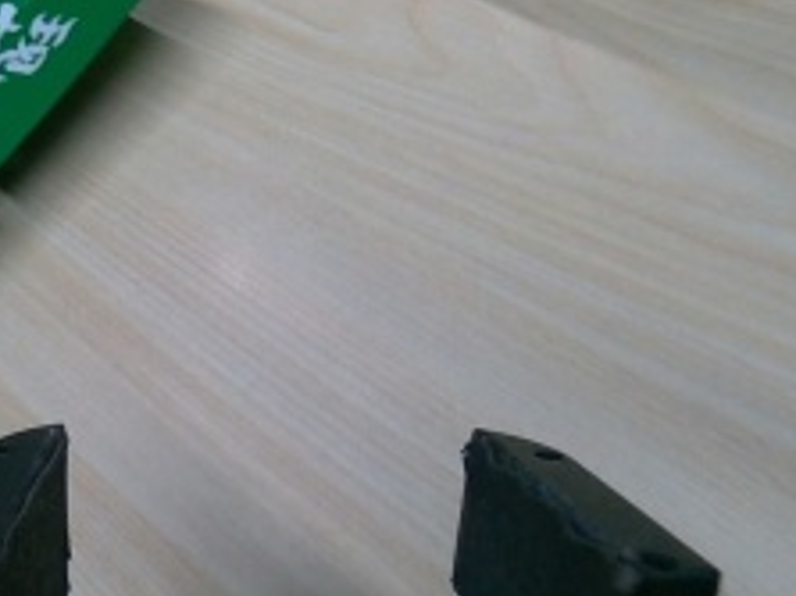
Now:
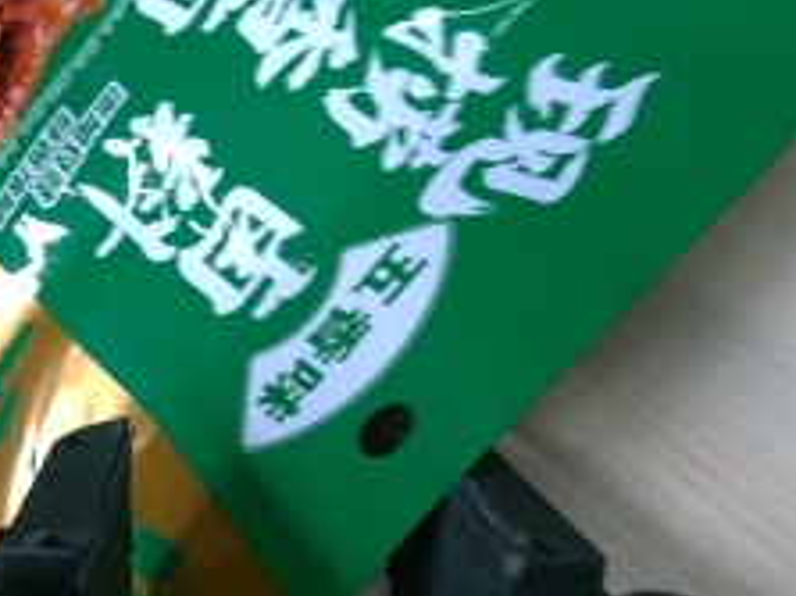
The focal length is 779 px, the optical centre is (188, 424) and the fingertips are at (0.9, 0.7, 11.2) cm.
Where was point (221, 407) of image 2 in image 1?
out of view
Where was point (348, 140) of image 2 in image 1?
out of view
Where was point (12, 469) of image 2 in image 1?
out of view
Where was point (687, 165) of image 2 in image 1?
[86, 53]
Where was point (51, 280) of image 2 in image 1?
out of view
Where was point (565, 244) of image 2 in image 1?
[34, 90]
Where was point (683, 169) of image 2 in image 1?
[85, 55]
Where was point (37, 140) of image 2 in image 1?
out of view
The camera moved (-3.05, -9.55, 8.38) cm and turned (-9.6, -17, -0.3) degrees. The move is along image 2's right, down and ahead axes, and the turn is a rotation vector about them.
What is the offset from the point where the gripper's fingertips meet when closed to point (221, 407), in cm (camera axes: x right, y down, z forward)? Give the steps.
Match in image 1: out of view, so can't triangulate
Depth ≈ 12.3 cm
Right of the camera = (x − centre x) × depth ÷ focal length = (221 − 188) × 12.3 ÷ 779 = 0.5 cm
Down from the camera = (y − centre y) × depth ÷ focal length = (407 − 424) × 12.3 ÷ 779 = -0.3 cm
From the fingertips = (right, down, depth) − fingertips = (0.5, -0.3, 12.3) − (0.9, 0.7, 11.2) = (-0.4, -1.0, 1.1) cm
Between the fingers? maybe
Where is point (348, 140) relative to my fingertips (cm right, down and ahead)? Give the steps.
Match in image 1: out of view, so can't triangulate
Depth ≈ 12.5 cm
Right of the camera = (x − centre x) × depth ÷ focal length = (348 − 188) × 12.5 ÷ 779 = 2.6 cm
Down from the camera = (y − centre y) × depth ÷ focal length = (140 − 424) × 12.5 ÷ 779 = -4.6 cm
From the fingertips = (right, down, depth) − fingertips = (2.6, -4.6, 12.5) − (0.9, 0.7, 11.2) = (1.7, -5.3, 1.3) cm
Between the fingers? no
